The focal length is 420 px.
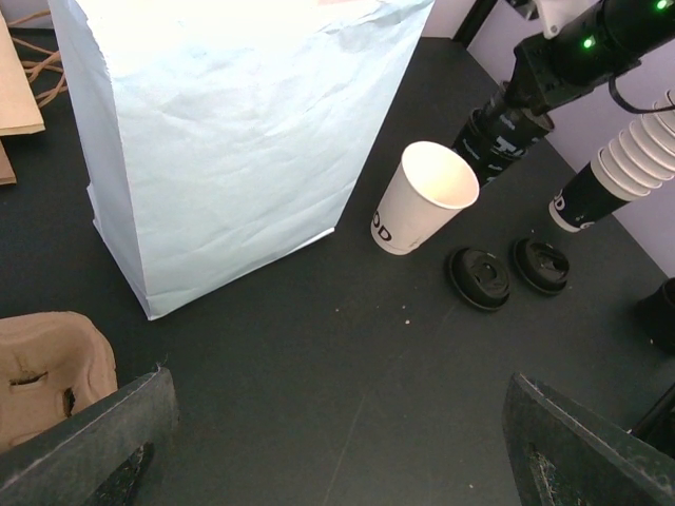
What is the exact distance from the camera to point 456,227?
551 mm

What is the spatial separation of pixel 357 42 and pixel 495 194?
0.455 metres

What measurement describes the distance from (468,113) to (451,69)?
0.427ft

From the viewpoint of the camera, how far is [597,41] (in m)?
0.325

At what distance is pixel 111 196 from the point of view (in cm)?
24.3

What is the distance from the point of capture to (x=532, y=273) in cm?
53.5

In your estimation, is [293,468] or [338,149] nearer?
[338,149]

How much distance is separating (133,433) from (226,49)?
0.159 metres

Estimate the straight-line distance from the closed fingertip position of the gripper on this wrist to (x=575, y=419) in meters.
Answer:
0.048

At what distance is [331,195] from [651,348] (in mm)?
506

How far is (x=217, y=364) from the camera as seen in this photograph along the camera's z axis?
0.354m

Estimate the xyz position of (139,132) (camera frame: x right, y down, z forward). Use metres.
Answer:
(-0.090, -0.056, 0.186)

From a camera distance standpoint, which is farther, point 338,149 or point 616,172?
point 616,172

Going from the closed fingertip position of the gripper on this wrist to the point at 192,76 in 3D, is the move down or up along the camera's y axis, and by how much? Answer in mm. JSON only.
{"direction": "up", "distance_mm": 111}

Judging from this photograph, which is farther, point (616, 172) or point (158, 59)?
point (616, 172)

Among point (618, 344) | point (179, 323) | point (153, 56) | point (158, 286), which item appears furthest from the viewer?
point (618, 344)

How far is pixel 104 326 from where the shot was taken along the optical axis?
33.8cm

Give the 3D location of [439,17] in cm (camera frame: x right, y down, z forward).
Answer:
(20.5, -48.9, 83.9)

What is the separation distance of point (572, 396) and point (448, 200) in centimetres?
26.7

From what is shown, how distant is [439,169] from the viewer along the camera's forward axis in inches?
17.75

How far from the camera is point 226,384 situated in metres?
0.347

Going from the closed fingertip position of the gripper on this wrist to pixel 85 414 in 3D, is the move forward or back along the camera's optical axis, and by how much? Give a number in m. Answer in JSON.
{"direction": "back", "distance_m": 0.026}

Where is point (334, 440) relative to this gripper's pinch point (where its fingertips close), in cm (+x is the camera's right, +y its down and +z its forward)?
(-0.4, 12.5, 25.9)

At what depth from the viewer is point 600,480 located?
6.1cm

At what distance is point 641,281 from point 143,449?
2.468ft

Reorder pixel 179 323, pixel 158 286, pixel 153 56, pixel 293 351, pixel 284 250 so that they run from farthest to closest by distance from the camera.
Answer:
pixel 284 250
pixel 293 351
pixel 179 323
pixel 158 286
pixel 153 56

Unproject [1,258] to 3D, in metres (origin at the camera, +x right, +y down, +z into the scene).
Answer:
(-0.278, 0.002, 0.337)
